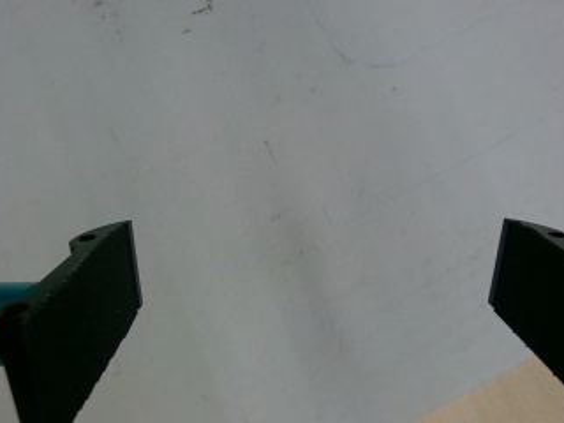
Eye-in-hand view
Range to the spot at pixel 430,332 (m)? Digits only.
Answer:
0.227
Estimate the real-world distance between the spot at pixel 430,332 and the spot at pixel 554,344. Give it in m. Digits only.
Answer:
0.155
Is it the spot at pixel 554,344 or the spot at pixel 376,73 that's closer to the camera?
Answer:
spot at pixel 554,344
